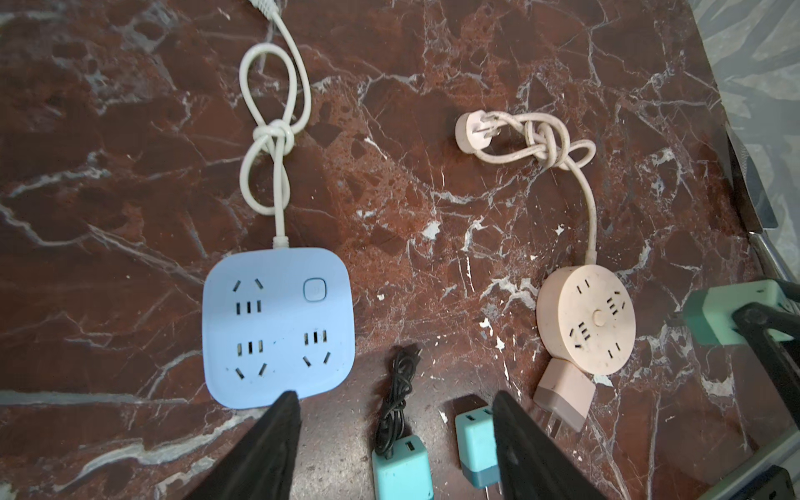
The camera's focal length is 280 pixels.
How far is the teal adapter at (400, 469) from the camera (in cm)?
21.0
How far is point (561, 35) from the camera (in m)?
0.369
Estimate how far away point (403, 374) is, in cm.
23.1
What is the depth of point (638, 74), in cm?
40.4
